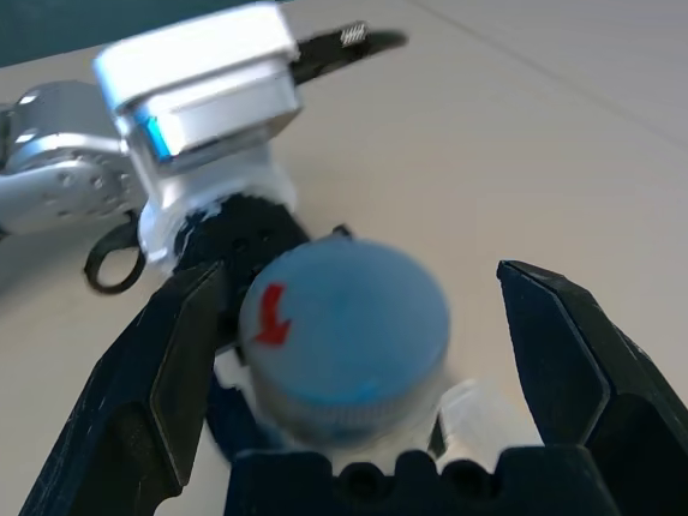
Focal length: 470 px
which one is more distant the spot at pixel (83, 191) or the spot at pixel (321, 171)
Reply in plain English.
My answer is the spot at pixel (321, 171).
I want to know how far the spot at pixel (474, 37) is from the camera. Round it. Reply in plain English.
The camera is 66 centimeters from the spot at pixel (474, 37).
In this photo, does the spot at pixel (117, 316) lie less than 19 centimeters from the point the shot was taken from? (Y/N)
N.
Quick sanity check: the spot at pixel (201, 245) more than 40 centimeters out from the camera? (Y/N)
N.
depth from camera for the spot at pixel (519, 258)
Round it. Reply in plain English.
Maybe 37 centimeters.
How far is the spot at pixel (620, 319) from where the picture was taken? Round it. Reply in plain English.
Its depth is about 33 centimeters.
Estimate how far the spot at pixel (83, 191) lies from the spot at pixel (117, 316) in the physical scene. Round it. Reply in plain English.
13 centimeters
